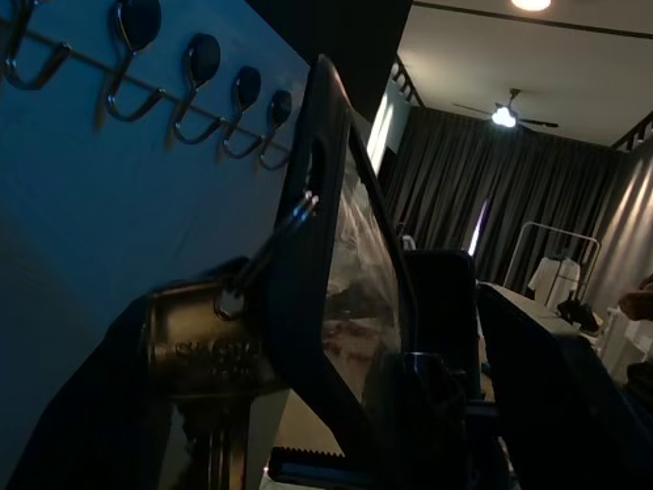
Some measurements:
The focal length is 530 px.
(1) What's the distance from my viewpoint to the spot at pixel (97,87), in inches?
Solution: 7.2
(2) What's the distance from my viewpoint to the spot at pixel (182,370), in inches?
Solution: 3.1
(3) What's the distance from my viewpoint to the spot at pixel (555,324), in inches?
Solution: 3.4
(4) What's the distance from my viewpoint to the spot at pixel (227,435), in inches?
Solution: 3.2
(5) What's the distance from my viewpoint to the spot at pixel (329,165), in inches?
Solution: 3.2
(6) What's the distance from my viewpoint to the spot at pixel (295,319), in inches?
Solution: 3.0
